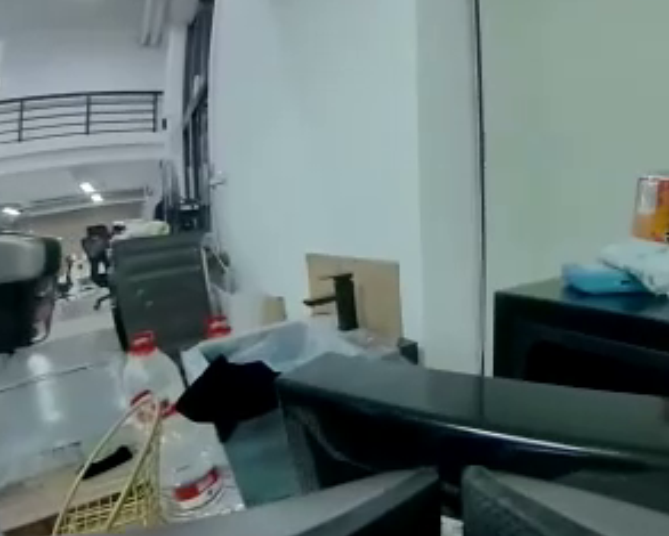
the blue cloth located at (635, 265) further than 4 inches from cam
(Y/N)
Y
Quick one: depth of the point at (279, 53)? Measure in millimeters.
1549
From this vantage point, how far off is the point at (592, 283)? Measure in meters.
0.218
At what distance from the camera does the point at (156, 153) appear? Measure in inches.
235.2
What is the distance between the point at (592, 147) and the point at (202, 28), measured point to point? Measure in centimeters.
570.3
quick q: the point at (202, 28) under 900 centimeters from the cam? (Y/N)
Y
